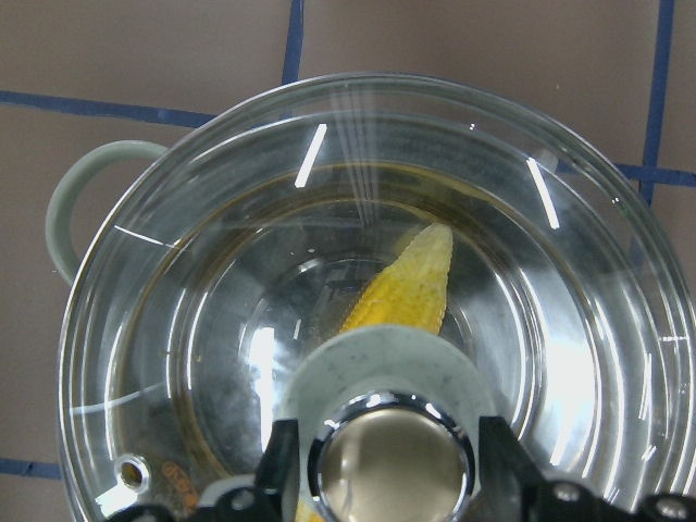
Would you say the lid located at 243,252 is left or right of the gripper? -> left
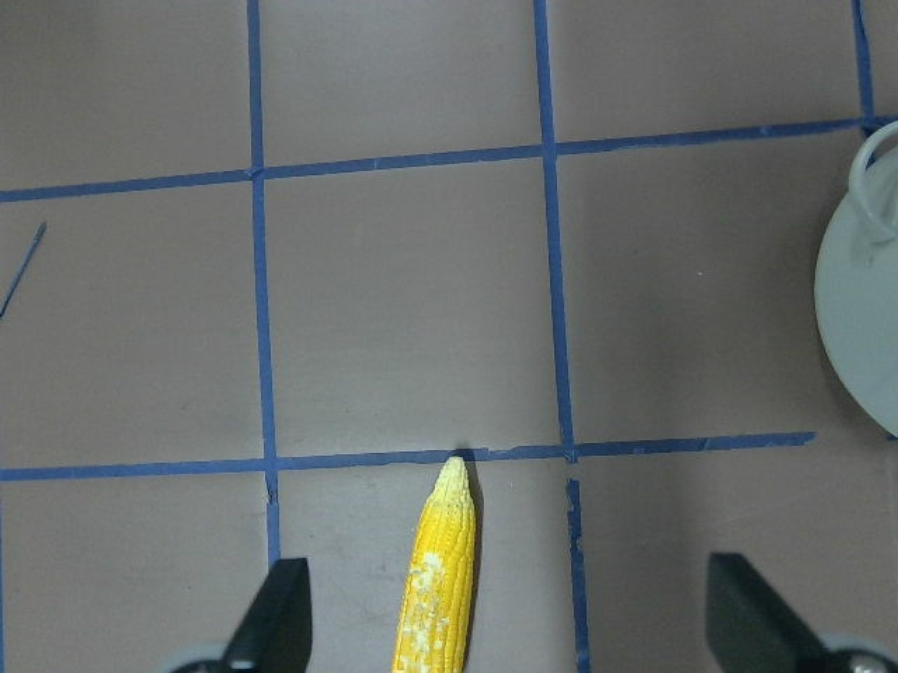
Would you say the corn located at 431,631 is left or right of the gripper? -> left
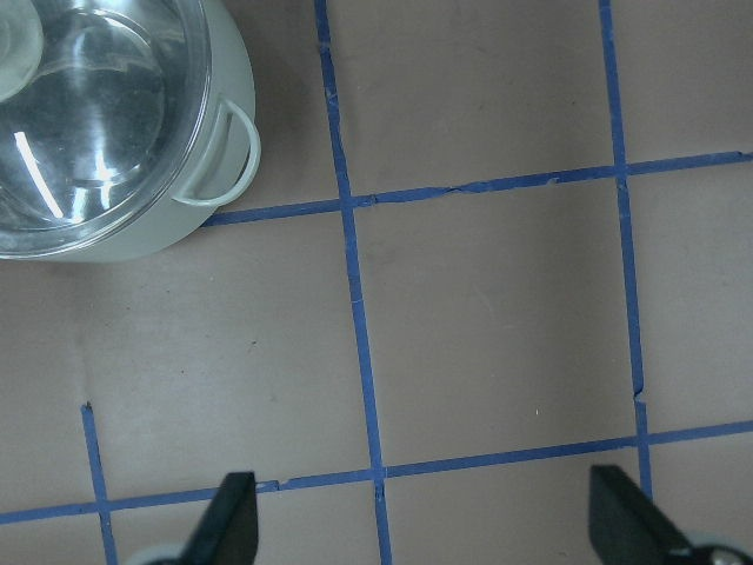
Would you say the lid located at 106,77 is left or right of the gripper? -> left
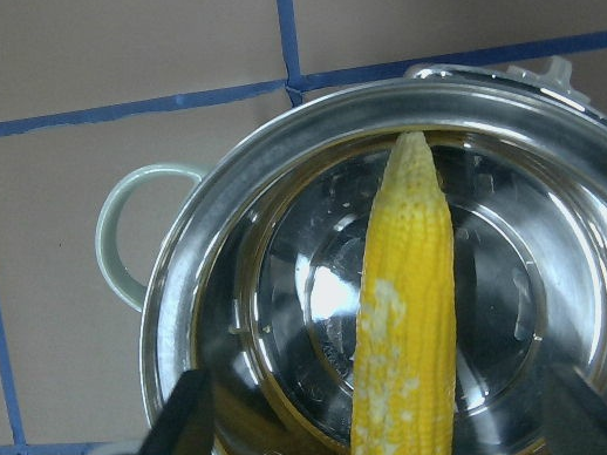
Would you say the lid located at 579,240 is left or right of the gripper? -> right
